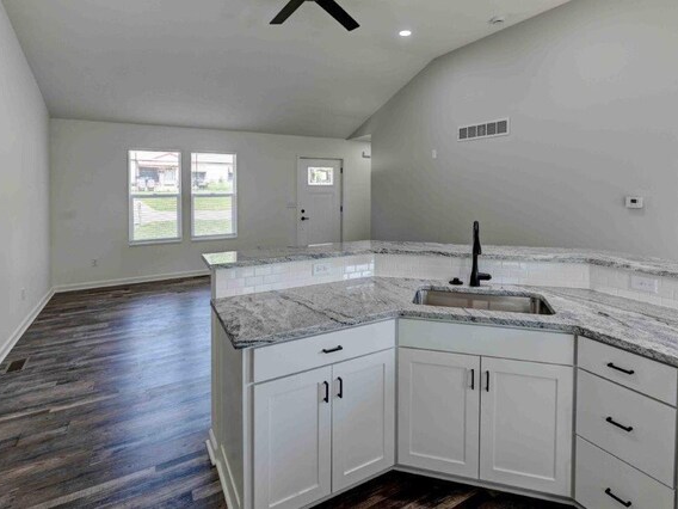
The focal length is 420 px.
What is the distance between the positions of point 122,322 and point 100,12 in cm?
309

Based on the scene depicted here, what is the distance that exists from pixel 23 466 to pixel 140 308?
3.18 m

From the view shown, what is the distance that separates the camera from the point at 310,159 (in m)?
8.44

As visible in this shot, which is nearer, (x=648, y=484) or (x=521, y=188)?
(x=648, y=484)

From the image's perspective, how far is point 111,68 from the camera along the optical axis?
5.04 m

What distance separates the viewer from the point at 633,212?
12.8ft

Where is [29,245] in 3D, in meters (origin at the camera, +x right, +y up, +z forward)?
(-3.40, 0.10, 4.74)

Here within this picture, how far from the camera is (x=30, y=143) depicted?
4.86 meters

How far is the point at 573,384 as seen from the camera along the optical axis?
1.72 m

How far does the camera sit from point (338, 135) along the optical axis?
334 inches

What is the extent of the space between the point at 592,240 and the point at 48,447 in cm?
476

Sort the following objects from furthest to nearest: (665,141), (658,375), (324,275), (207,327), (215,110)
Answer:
(215,110) → (207,327) → (665,141) → (324,275) → (658,375)

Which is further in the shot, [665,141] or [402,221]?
[402,221]

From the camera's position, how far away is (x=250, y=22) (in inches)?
173

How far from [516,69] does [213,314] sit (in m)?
4.47

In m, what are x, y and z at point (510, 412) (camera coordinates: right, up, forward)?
(0.75, -0.69, 1.82)

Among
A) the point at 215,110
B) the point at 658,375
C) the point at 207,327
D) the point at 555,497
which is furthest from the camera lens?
the point at 215,110

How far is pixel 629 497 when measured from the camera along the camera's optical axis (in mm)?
1529

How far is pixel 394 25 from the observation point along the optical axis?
4.70m

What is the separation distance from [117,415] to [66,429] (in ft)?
0.89

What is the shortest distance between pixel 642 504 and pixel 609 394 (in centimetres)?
38

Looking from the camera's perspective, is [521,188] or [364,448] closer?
[364,448]

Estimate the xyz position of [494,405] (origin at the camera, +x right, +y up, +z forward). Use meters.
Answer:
(0.69, -0.67, 1.84)
